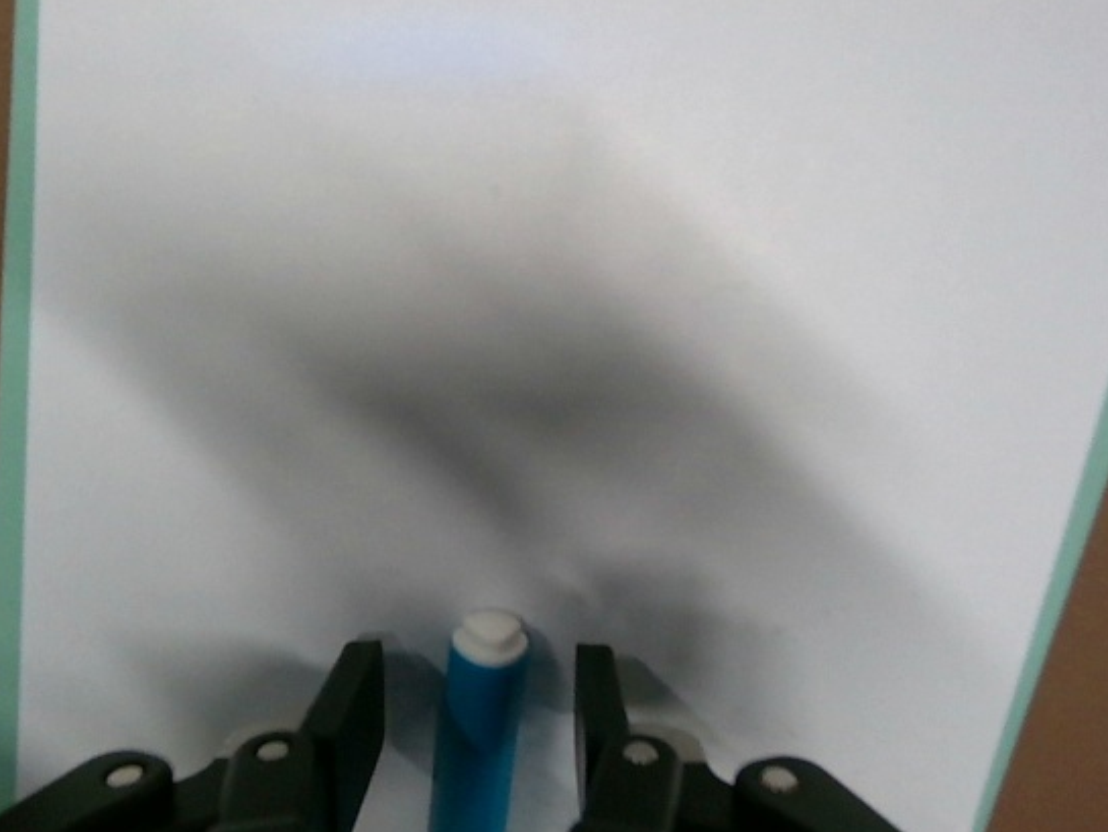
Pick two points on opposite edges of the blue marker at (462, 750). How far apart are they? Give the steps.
True span ≈ 1.5 cm
Endpoints: (436, 747), (512, 757)
Apparent span = √((512 − 436)² + (757 − 747)²) = 77 px
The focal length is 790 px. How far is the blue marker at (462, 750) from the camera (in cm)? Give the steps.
Distance from the camera = focal length × true span / apparent span = 790 × 1.5 / 77 = 15.4 cm
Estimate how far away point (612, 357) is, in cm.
15.2
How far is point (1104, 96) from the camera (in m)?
0.142
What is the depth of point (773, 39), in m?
0.141
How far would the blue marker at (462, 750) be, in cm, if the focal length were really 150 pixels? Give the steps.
Distance from the camera = focal length × true span / apparent span = 150 × 1.5 / 77 = 2.9 cm
